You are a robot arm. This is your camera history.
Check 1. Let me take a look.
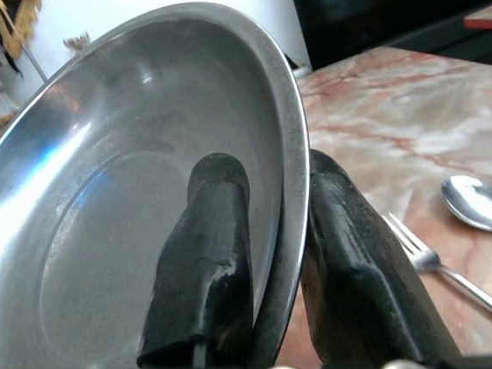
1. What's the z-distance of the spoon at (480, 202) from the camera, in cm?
25.0 centimetres.
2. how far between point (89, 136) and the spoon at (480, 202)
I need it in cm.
26.3 centimetres.
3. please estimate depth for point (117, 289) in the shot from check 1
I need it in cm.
14.2 centimetres.
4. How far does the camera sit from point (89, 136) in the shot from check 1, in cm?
19.7 centimetres.
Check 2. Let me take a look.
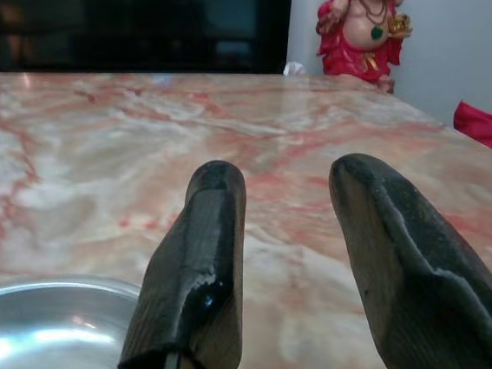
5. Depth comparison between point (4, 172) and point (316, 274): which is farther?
Point (4, 172).
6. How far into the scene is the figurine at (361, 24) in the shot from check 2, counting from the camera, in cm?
116.0 centimetres.
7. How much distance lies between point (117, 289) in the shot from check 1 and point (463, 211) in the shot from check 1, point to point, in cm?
23.5 centimetres.
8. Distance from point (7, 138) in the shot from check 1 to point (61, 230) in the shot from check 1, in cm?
5.8 centimetres.
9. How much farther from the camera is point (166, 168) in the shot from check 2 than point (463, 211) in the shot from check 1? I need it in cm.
14.4 centimetres.
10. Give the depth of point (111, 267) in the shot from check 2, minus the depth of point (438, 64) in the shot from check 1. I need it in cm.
-32.6 centimetres.
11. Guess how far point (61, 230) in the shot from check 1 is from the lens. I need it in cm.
18.5 centimetres.
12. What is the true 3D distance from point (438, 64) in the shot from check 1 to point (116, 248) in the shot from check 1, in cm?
61.1 centimetres.
